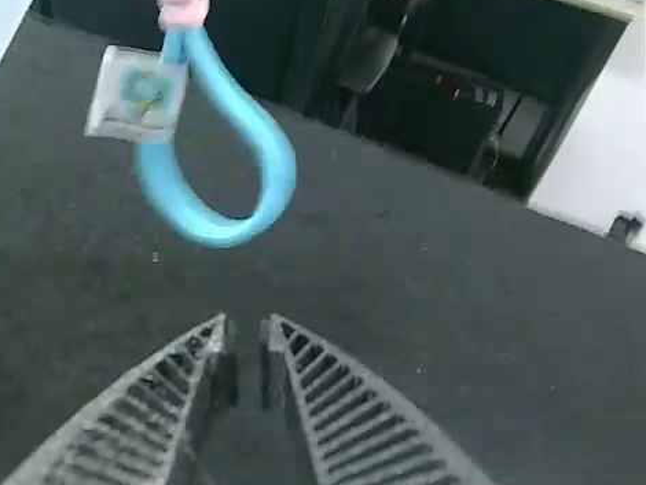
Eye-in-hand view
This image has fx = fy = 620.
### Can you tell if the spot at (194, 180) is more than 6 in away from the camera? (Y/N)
Y

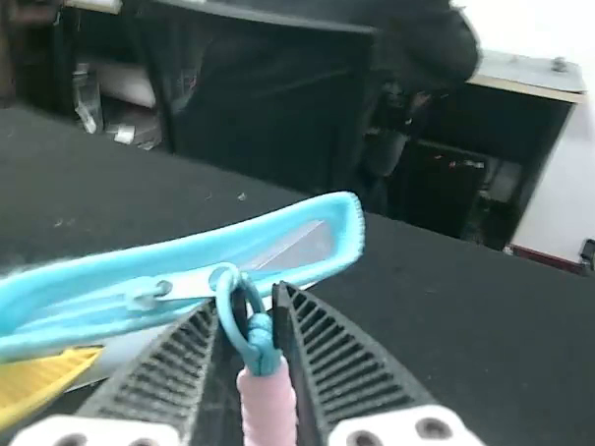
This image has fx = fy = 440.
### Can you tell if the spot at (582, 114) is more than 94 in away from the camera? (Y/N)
N

